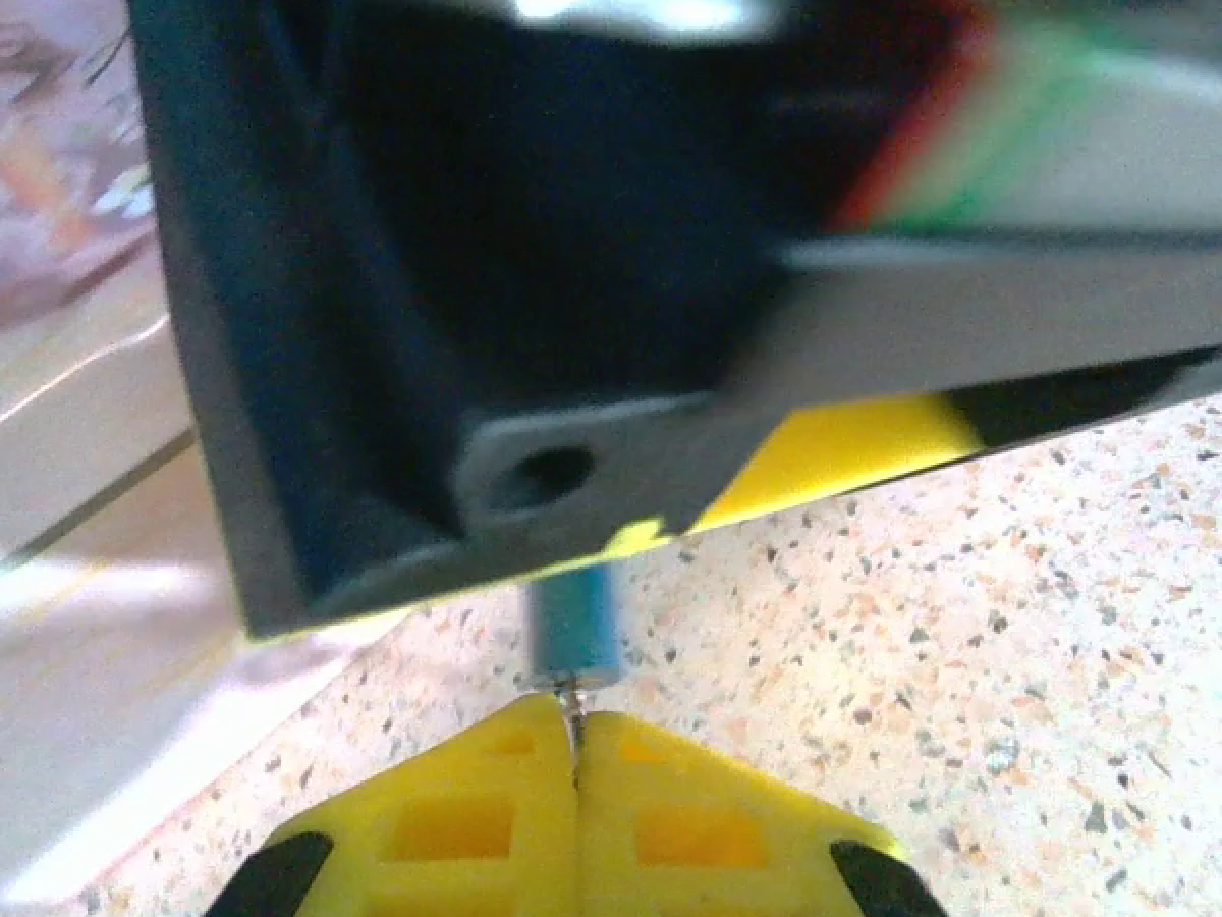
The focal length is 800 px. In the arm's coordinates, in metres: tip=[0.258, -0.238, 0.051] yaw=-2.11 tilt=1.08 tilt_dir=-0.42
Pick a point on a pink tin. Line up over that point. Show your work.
Pink tin: at (21, 219)
Going straight down, the gripper lands at: (581, 752)
Gap right in the image ≈ -0.067 m
Gap up in the image ≈ 0.062 m
Image right, in the arm's axes = (cos(yaw), sin(yaw)) = (cos(-2.11), sin(-2.11)) = (-0.513, -0.858)
Image up, in the arm's axes = (-sin(yaw), cos(yaw)) = (0.858, -0.513)
Move = gap right × image right + gap up × image up = -0.067 × (-0.513, -0.858) + 0.062 × (0.858, -0.513) = (0.088, 0.026) m
Goal = tip + move = (0.258, -0.238) + (0.088, 0.026) = (0.346, -0.212) m
Distance to move = √(0.088² + 0.026²) = 0.092 m
Lined up before moving (within 0.02 m)? 0.092 ≥ 0.02, so no
